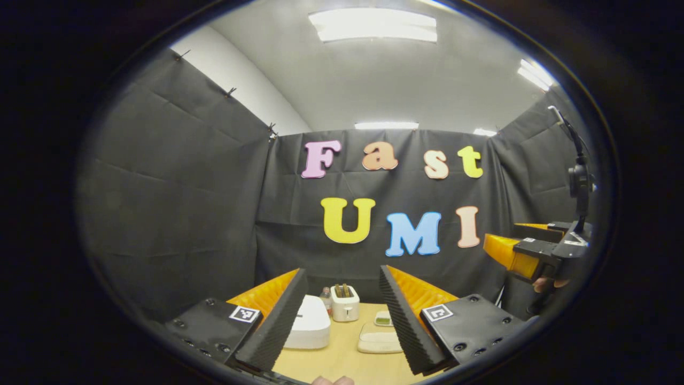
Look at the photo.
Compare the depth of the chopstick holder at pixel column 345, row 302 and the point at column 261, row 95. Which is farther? point at column 261, row 95
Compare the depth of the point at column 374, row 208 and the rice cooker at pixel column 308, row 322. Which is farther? point at column 374, row 208
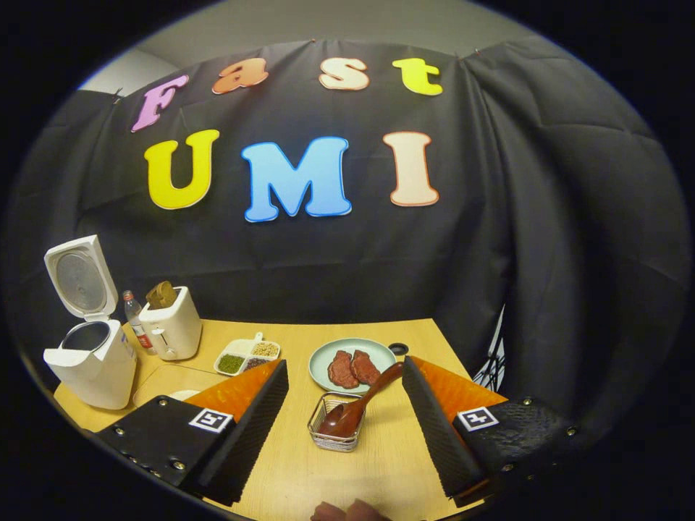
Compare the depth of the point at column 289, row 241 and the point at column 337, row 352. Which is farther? point at column 289, row 241
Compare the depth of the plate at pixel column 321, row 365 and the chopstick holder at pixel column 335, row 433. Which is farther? plate
